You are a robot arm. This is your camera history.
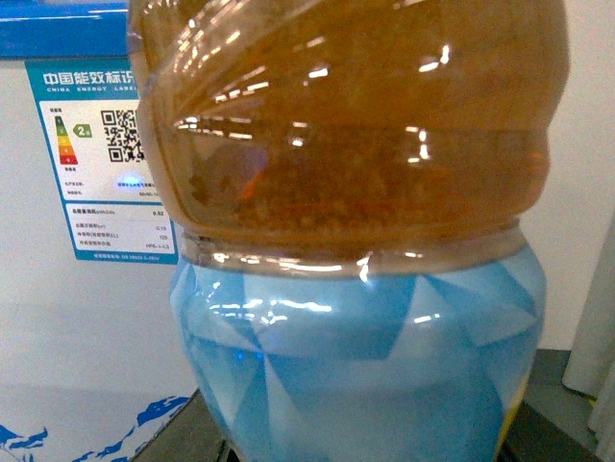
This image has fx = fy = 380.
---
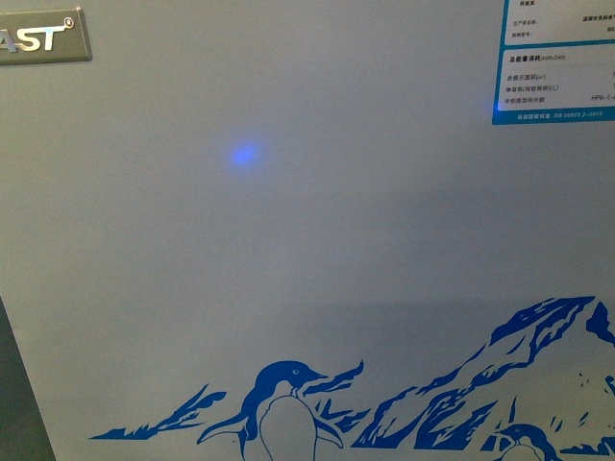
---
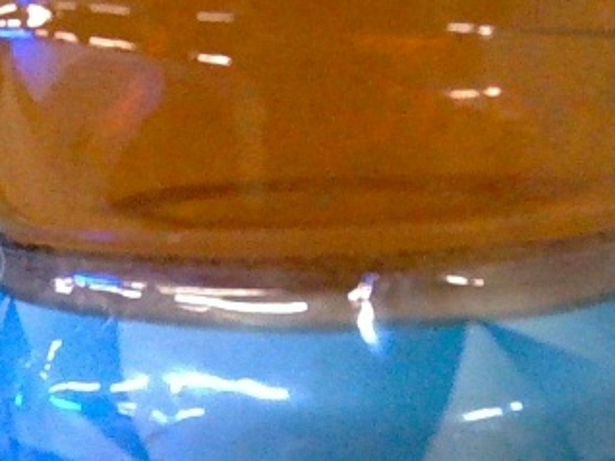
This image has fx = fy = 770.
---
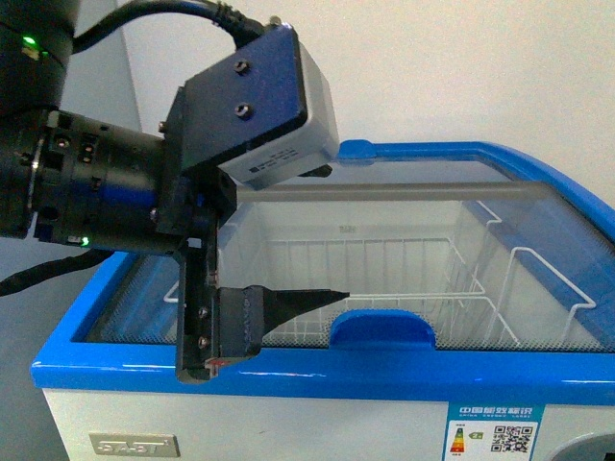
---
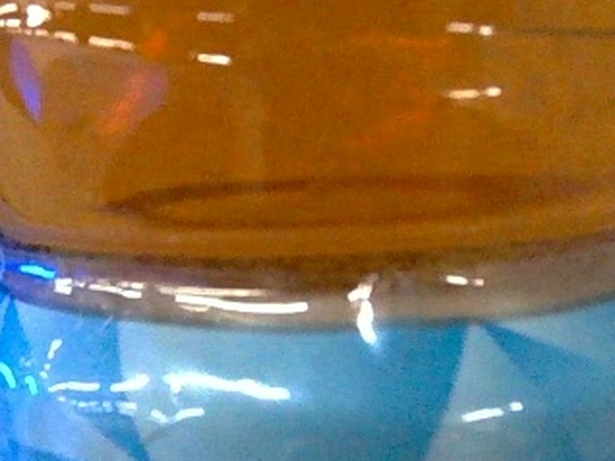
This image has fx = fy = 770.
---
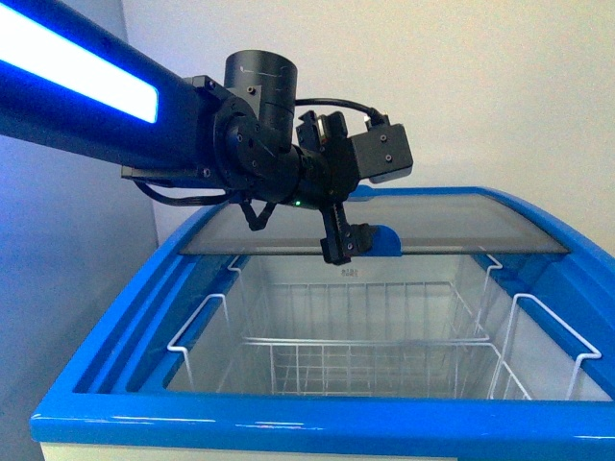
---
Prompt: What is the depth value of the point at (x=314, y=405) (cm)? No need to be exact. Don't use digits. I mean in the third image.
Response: Six centimetres

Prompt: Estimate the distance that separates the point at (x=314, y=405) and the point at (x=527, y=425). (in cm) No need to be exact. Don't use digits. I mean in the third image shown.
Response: Four centimetres

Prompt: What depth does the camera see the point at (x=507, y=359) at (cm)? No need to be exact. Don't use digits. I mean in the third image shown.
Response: Ten centimetres

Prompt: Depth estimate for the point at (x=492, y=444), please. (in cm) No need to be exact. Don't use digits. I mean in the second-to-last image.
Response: Eight centimetres

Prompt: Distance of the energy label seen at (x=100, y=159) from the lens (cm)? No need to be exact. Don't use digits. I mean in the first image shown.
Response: Twenty centimetres

